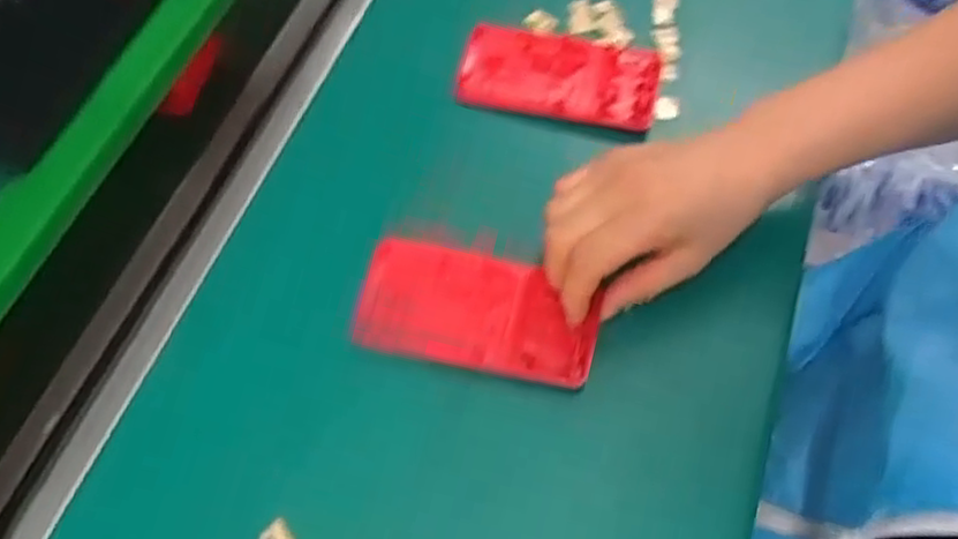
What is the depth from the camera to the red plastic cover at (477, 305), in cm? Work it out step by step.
Opposite edges: (362, 288), (598, 336)
Physical size parallel to the image plane ≈ 12.3 cm
Size in the image = √((598 - 362)² + (336 - 288)²) = 241 px
Focal length ≈ 790 px
Depth = focal length · physical size / size in the image = 790 · 12.3 / 241 = 40.3 cm
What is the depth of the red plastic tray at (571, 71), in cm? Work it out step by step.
Opposite edges: (459, 62), (658, 94)
Physical size parallel to the image plane ≈ 12.4 cm
Size in the image = √((658 - 459)² + (94 - 62)²) = 202 px
Depth = focal length · physical size / size in the image = 790 · 12.4 / 202 = 48.5 cm
